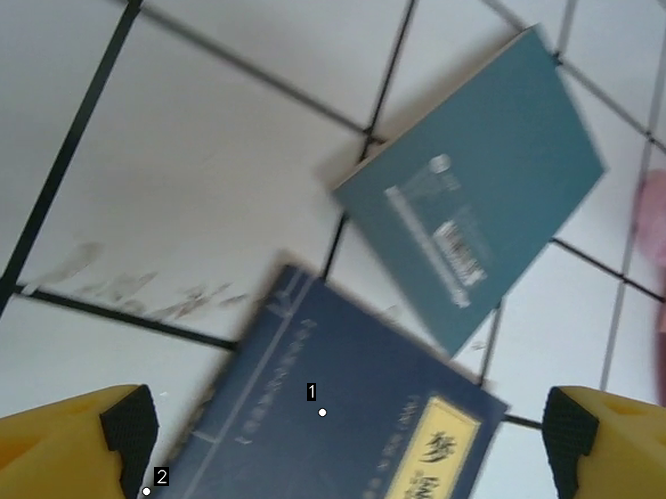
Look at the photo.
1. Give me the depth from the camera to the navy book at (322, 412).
Approximately 175 mm.
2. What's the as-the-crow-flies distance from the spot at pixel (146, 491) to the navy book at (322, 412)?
roughly 65 mm
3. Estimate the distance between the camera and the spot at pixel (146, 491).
I'd estimate 152 mm.
